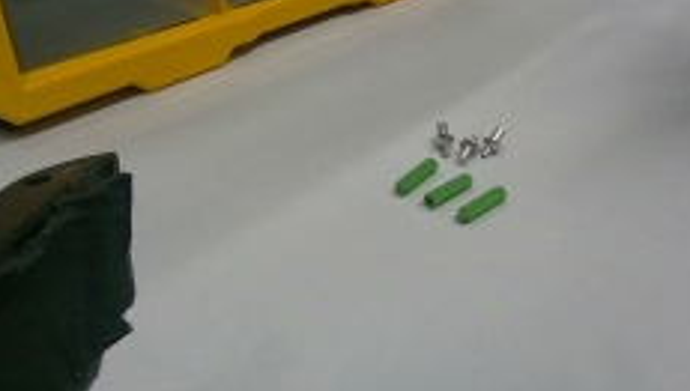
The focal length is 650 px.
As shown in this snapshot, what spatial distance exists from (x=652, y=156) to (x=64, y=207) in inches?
10.88

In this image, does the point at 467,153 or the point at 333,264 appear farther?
the point at 467,153

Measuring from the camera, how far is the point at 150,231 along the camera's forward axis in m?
0.25

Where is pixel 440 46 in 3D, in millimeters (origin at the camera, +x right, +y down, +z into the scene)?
(60, -94, 401)

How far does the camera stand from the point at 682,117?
32.4cm

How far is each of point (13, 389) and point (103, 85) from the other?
0.27 metres

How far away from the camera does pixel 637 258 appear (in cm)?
23.4

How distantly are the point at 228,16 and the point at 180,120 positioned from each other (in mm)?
83

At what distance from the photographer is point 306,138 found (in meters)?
0.30

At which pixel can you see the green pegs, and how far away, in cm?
[449,192], 26.3 cm

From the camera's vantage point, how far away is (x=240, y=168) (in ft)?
0.93

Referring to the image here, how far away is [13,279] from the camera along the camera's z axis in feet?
0.23

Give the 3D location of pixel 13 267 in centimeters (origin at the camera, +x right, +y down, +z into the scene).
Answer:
(-3.4, 0.7, 7.0)

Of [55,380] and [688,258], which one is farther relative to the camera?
[688,258]

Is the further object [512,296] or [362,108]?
[362,108]

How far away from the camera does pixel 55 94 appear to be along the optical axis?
0.30 metres

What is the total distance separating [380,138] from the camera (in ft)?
1.00

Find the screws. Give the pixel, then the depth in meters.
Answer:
(467,144), 0.296 meters

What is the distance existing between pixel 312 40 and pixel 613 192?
8.53 inches
